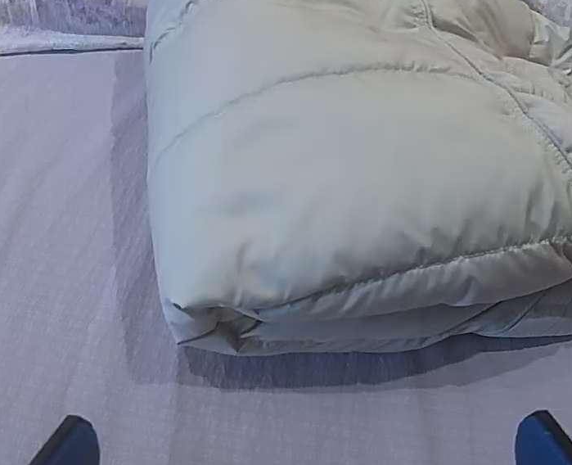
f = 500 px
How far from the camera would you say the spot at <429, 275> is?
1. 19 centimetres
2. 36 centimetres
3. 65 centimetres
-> 1
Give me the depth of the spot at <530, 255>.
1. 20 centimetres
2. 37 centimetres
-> 1
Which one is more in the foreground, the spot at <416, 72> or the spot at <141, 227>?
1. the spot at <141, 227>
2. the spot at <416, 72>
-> 2
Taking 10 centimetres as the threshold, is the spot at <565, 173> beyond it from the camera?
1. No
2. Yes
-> 2
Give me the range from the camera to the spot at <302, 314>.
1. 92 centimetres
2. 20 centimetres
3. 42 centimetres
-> 2
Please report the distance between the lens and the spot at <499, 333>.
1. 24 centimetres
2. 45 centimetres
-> 1
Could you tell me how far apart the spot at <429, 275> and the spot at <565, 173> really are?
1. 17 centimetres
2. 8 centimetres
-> 2
